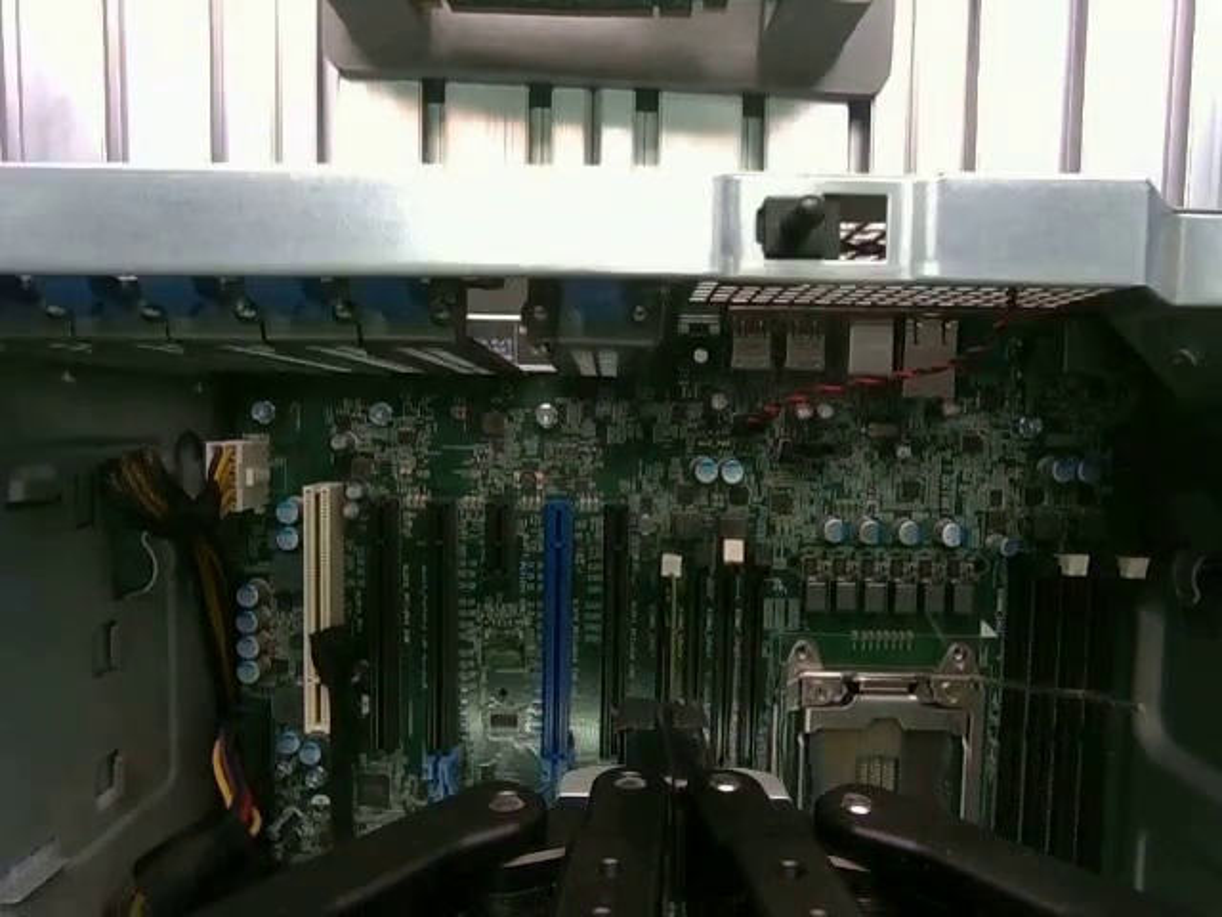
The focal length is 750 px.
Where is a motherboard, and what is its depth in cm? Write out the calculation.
Pixel: (531, 553)
Opposite edges: (238, 621), (1006, 586)
Apparent size = √((1006 − 238)² + (621 − 586)²) = 769 px
Real size ≈ 27.4 cm
Distance from the camera = focal length × real size / apparent size = 750 × 27.4 / 769 = 26.7 cm
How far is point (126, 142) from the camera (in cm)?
27.9
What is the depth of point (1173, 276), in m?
0.130
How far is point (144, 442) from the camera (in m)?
0.227
